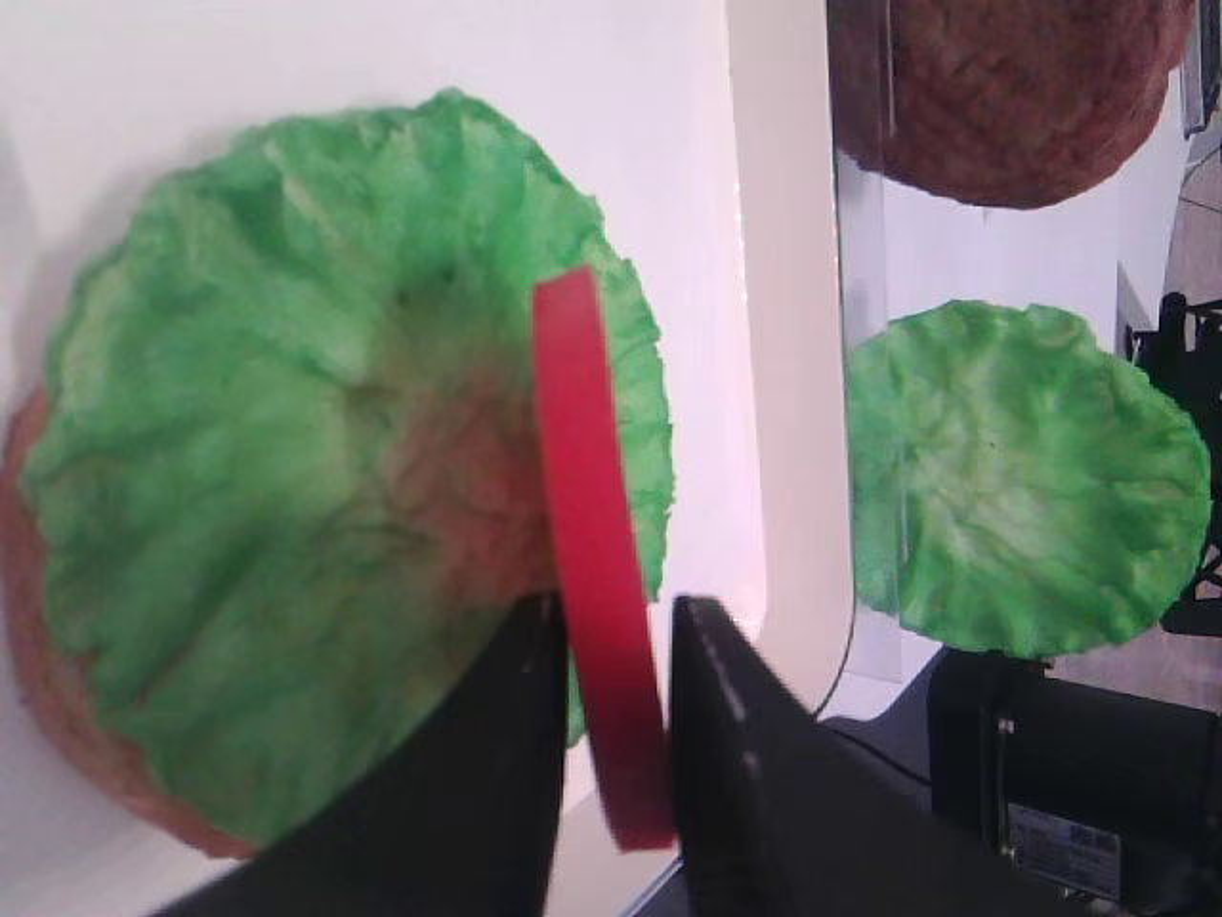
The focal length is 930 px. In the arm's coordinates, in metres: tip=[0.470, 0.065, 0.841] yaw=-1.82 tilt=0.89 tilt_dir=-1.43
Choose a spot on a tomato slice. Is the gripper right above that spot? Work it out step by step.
Tomato slice: pixel (594, 575)
Where the gripper would land: (407, 580)
Gap right in the picture ≈ -0.015 m (measured parallel to the ground, though from here the point appears right of the landing spot)
Gap up in the picture ≈ 0.012 m
Picture right, in the arm's axes = (cos(yaw), sin(yaw)) = (cos(-1.82), sin(-1.82)) = (-0.247, -0.969)
Picture up, in the arm's axes = (-sin(yaw), cos(yaw)) = (0.969, -0.247)
Move = gap right × picture right + gap up × picture up = -0.015 × (-0.247, -0.969) + 0.012 × (0.969, -0.247) = (0.015, 0.012) m
New position = tip + move = (0.470, 0.065) + (0.015, 0.012) = (0.485, 0.077) m
Length of the move = √(0.015² + 0.012²) = 0.019 m
Lined up (within 0.02 m)? 0.019 < 0.02, so yes
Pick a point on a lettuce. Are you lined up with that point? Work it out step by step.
Lettuce: pixel (289, 480)
Where the gripper would land: (407, 580)
Gap right in the picture ≈ -0.020 m
Gap up in the picture ≈ 0.019 m
Picture right, in the arm's axes = (cos(yaw), sin(yaw)) = (cos(-1.82), sin(-1.82)) = (-0.247, -0.969)
Picture up, in the arm's axes = (-sin(yaw), cos(yaw)) = (0.969, -0.247)
Move = gap right × picture right + gap up × picture up = -0.020 × (-0.247, -0.969) + 0.019 × (0.969, -0.247) = (0.023, 0.015) m
New position = tip + move = (0.470, 0.065) + (0.023, 0.015) = (0.493, 0.080) m
Length of the move = √(0.023² + 0.015²) = 0.027 m
Lined up (within 0.02 m)? 0.027 ≥ 0.02, so no
